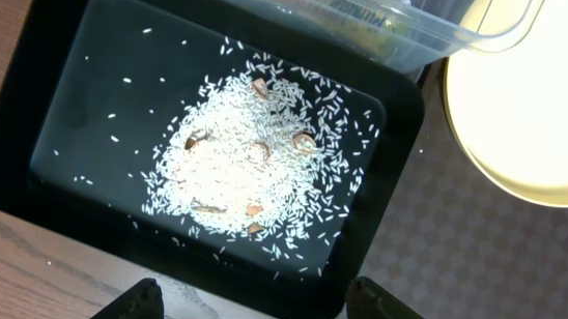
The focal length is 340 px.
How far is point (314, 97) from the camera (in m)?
0.261
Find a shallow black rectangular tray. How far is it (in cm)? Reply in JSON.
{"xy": [71, 57], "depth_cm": 25.8}
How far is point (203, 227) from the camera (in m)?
0.266
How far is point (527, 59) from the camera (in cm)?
25.8
